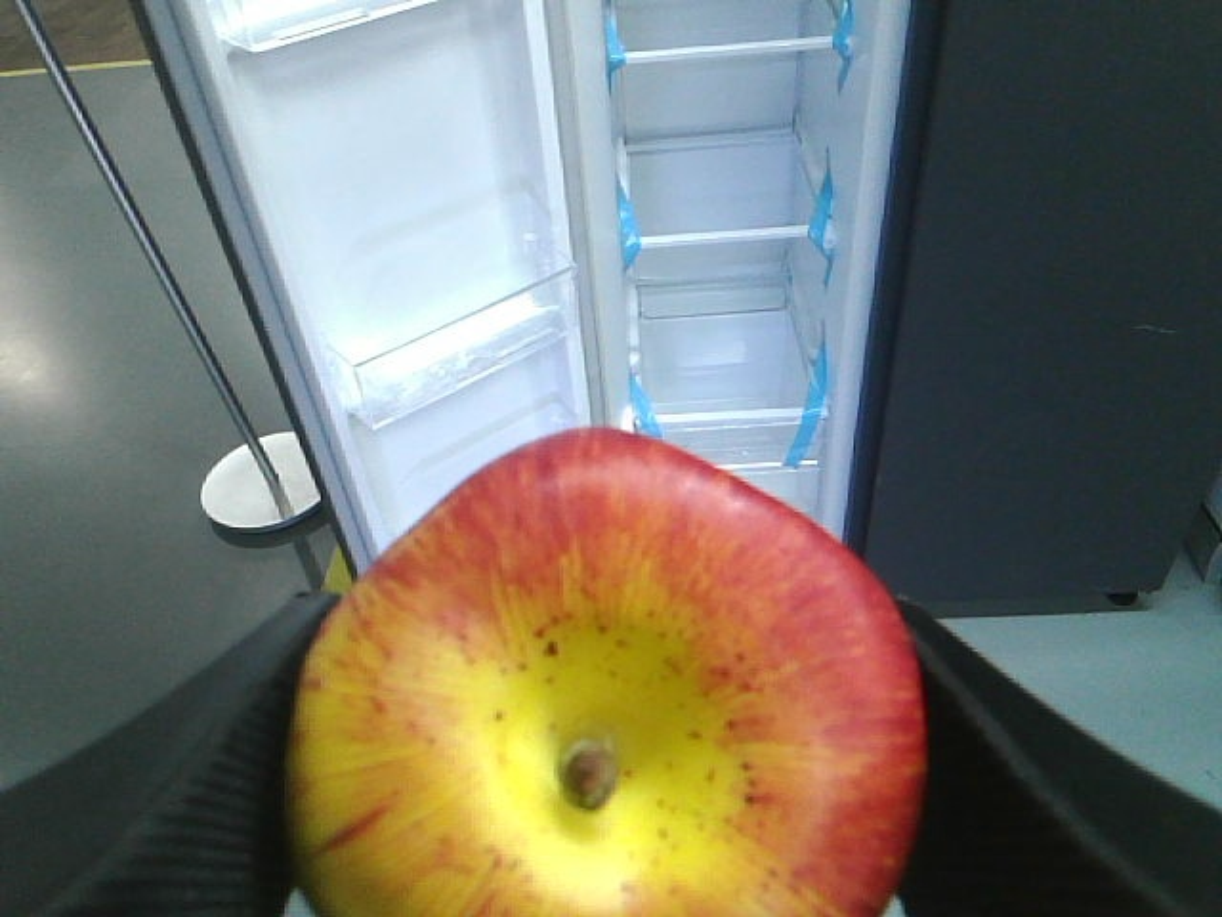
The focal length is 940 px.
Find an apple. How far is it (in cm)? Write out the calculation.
Location: (608, 669)
Edges: (302, 672), (919, 672)
Apparent size = 919 - 302 = 617 px
True size ≈ 6.2 cm
Depth = focal length * true size / apparent size = 940 * 6.2 / 617 = 9.4 cm
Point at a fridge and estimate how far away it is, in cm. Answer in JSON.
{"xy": [726, 287], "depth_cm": 173.7}
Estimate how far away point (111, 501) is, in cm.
196.9
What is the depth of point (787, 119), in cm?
156.3
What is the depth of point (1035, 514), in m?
1.400
